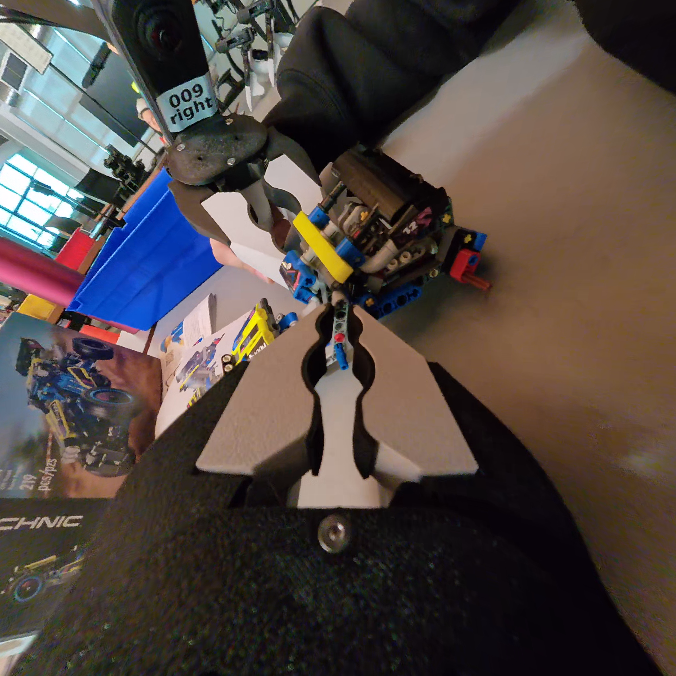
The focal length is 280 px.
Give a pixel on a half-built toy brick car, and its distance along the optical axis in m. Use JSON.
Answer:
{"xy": [384, 226], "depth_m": 0.124}

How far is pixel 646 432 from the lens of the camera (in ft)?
0.312

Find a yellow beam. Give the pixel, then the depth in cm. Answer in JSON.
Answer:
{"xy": [321, 249], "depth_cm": 13.5}

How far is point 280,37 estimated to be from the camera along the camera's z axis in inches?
33.67

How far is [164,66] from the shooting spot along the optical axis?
0.529ft

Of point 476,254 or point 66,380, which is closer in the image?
point 476,254

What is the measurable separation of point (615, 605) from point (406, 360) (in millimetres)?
93

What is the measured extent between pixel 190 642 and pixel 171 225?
1.258ft

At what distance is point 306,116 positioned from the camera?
0.254 metres

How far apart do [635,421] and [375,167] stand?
14.2cm

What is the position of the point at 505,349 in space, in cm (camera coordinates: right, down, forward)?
(7.8, 0.6, 13.3)

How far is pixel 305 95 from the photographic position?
248 millimetres

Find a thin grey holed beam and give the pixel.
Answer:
[340, 329]

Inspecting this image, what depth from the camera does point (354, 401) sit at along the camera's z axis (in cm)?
17.1

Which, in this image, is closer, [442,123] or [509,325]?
[509,325]

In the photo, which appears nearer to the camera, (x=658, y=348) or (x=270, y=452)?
(x=270, y=452)

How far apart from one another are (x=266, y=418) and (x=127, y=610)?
4.1 centimetres

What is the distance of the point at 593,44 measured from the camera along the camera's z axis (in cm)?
17.9

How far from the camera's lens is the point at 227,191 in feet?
0.653

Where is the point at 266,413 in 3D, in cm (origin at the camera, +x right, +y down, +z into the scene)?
(-2.0, 2.1, 7.8)

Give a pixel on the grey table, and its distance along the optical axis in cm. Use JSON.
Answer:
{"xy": [548, 256], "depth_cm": 13.9}
